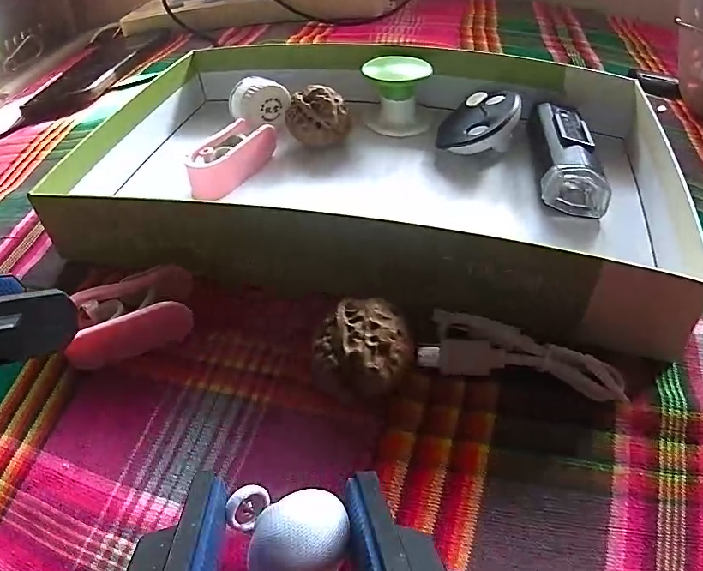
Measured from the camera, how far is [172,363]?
0.159 metres

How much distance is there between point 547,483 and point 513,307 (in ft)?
0.170

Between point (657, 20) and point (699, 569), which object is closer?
point (699, 569)

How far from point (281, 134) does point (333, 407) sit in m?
0.158

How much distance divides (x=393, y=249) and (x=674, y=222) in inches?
4.15

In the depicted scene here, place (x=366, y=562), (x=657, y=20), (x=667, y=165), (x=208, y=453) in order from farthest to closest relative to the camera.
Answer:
(x=657, y=20), (x=667, y=165), (x=208, y=453), (x=366, y=562)

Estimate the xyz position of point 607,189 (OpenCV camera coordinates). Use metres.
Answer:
(0.099, -0.039, 0.185)

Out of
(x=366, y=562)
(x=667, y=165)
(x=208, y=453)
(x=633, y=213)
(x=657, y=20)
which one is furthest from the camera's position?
(x=657, y=20)

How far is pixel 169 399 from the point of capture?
15.0cm

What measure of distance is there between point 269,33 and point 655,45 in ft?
1.105

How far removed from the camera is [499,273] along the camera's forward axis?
5.68 inches

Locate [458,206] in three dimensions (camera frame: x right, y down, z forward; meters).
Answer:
(0.042, -0.032, 0.205)

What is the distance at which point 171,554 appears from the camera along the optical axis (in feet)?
0.262

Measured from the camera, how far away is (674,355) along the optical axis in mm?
144

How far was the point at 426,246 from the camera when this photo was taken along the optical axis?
0.478ft

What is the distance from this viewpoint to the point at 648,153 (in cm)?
19.9

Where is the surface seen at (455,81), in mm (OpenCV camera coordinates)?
(54, -103, 250)

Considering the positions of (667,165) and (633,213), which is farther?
(633,213)

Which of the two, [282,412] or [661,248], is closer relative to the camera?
[282,412]

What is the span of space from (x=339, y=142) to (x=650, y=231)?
144 mm

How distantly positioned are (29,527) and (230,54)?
0.251 meters

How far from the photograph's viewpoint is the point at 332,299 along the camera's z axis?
0.563 ft

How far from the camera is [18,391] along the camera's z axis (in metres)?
0.155
